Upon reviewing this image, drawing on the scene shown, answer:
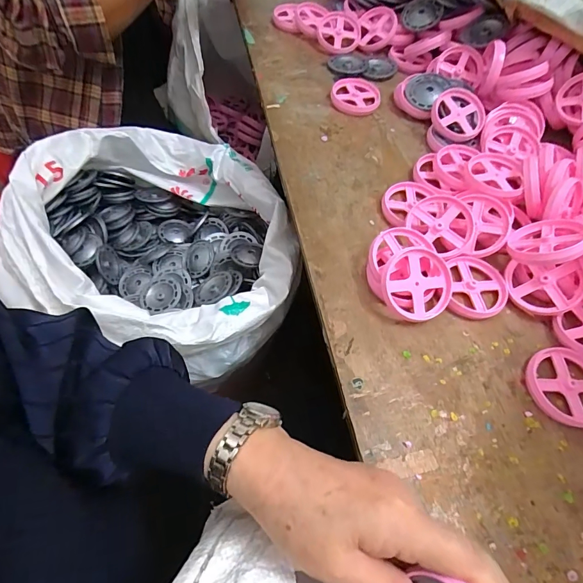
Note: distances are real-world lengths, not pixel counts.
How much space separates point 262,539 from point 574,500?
22.7cm

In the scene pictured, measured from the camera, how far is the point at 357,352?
12.98 inches

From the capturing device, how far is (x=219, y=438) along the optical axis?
0.23 metres

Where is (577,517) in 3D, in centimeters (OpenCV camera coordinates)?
(20.4, 16.1, 27.7)

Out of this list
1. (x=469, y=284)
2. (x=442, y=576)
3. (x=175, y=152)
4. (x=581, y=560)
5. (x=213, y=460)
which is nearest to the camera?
(x=442, y=576)

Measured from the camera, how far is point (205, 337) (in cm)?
39.6

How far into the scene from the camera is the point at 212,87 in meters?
0.92

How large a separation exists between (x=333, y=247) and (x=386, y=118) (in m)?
0.23

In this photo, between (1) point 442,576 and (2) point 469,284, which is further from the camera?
(2) point 469,284

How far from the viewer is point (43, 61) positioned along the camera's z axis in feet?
1.66

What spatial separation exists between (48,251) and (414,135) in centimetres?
45.8

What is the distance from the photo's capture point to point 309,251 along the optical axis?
1.253 feet

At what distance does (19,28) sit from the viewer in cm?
47.6

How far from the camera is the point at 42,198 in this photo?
19.78 inches

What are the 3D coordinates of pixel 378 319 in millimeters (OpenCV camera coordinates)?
(78, 25, 349)

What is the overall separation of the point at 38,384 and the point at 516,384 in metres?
0.36

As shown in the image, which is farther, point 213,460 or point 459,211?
point 459,211

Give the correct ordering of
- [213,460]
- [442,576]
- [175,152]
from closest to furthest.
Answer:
[442,576], [213,460], [175,152]

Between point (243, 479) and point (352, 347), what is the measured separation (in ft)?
0.49

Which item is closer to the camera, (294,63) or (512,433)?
(512,433)

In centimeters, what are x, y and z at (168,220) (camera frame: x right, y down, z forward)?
(-20.1, -11.5, 63.3)

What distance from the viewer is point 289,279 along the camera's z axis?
1.445 feet

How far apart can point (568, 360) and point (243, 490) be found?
0.29 meters
